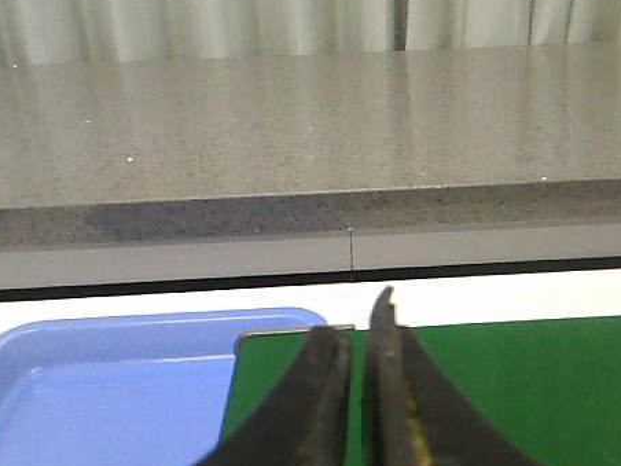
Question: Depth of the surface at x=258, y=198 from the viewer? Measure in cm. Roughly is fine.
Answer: approx. 60 centimeters

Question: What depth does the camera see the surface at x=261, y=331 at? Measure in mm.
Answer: approx. 452 millimeters

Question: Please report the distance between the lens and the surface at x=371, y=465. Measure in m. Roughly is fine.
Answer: approx. 0.10 meters

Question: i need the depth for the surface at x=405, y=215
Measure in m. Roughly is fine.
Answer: approx. 0.61 meters

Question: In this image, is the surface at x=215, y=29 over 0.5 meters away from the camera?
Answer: yep

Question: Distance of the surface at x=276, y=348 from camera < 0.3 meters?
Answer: nope

